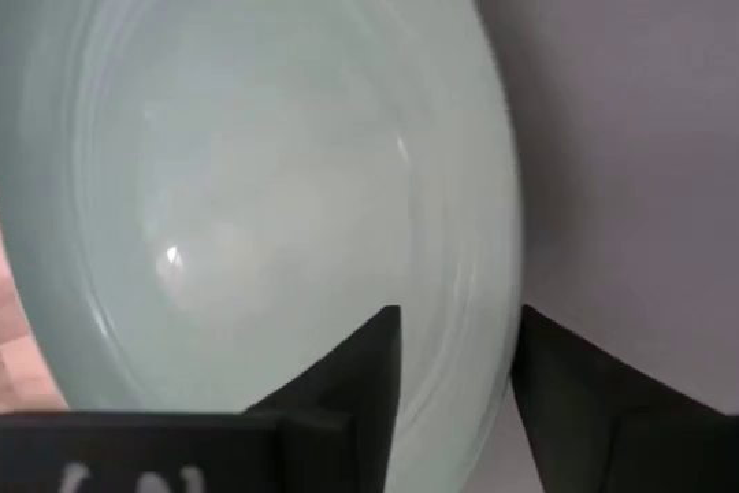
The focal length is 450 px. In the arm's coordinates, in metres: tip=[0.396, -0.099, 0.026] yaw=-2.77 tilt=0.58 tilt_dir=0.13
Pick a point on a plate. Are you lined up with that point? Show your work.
Plate: pixel (253, 171)
Spot straight below the gripper: (479, 307)
Error right in the image ≈ -0.090 m
Error up in the image ≈ 0.033 m
Image right, in the arm's axes = (cos(yaw), sin(yaw)) = (cos(-2.77), sin(-2.77)) = (-0.932, -0.363)
Image up, in the arm's axes = (-sin(yaw), cos(yaw)) = (0.363, -0.932)
Move = error right × image right + error up × image up = -0.090 × (-0.932, -0.363) + 0.033 × (0.363, -0.932) = (0.096, 0.002) m
Target = tip + move = (0.396, -0.099) + (0.096, 0.002) = (0.492, -0.097) m
Length of the move = √(0.096² + 0.002²) = 0.096 m
Lined up (within 0.02 m)? 0.096 ≥ 0.02, so no
